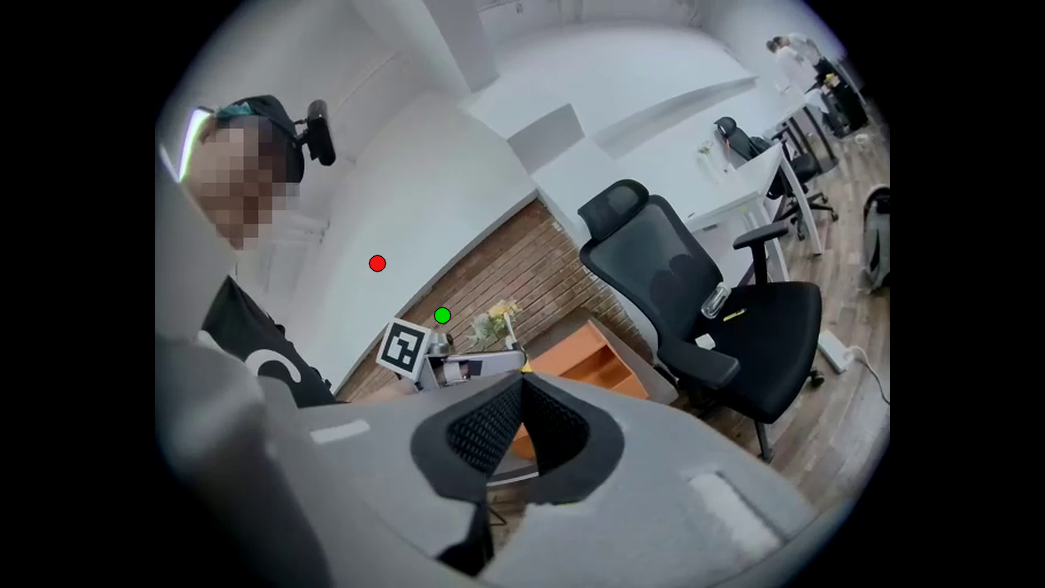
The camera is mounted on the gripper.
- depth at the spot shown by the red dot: 101.7 cm
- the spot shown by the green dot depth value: 109.6 cm
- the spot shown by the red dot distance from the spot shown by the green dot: 62.1 cm
